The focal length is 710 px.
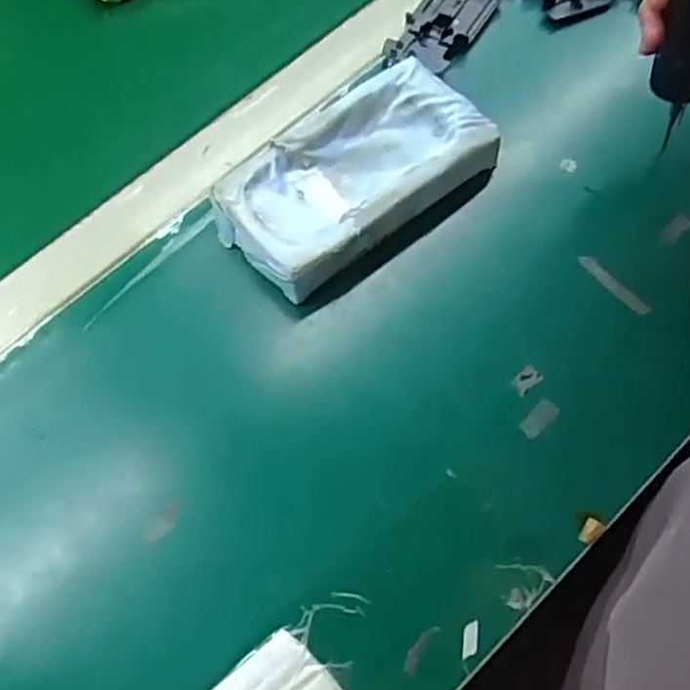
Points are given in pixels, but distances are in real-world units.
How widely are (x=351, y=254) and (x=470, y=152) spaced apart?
0.092m

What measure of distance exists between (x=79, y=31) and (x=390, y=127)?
10.42 inches

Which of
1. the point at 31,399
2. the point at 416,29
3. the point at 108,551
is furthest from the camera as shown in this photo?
the point at 108,551

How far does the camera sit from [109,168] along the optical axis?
2.074ft

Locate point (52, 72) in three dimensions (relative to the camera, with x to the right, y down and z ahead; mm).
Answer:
(-231, -214, 565)

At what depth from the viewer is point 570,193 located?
0.456 meters

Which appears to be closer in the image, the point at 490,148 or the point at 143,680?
the point at 490,148

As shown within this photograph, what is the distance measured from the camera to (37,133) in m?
0.610

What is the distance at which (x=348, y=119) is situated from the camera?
43.2 cm

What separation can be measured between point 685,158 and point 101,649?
23.03 inches

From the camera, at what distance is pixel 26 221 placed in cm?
67.0

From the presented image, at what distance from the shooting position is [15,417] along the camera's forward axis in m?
0.548

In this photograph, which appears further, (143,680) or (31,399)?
(143,680)

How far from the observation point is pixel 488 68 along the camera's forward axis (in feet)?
1.691

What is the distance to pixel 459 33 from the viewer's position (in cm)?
47.8

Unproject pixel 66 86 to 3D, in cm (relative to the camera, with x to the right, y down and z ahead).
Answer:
(-22.3, -20.7, 57.3)

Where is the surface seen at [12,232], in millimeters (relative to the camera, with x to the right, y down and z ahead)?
(-318, -108, 676)

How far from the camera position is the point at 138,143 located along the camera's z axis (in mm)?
610

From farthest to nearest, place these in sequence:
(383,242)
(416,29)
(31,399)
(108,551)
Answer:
(108,551) > (31,399) > (416,29) > (383,242)

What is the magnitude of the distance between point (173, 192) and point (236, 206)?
0.235ft

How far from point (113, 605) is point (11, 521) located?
0.115m

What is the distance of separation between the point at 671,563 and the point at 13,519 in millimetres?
508

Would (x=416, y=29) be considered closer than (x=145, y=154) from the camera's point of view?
Yes
